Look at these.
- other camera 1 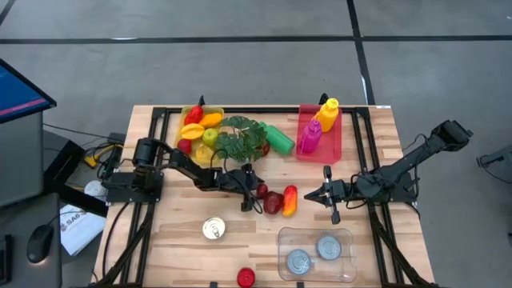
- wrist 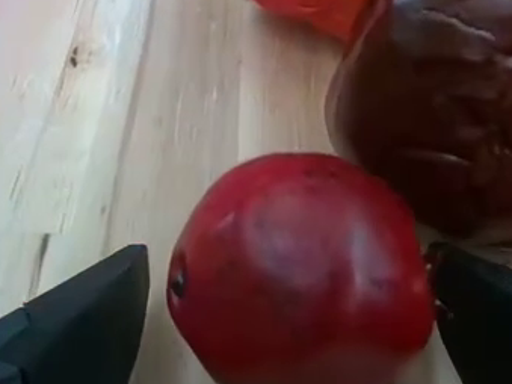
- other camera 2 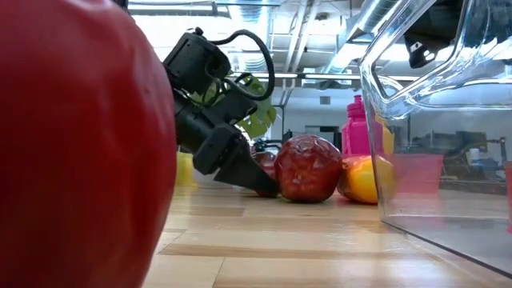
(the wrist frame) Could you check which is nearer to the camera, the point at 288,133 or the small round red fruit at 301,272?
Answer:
small round red fruit at 301,272
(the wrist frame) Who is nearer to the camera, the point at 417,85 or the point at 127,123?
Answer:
point at 417,85
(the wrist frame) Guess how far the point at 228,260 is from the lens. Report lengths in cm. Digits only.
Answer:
7.9
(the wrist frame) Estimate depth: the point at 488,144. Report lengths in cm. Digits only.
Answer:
8.5
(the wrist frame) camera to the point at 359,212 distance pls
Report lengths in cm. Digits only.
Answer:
8.0
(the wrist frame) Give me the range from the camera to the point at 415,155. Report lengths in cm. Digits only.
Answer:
9.3
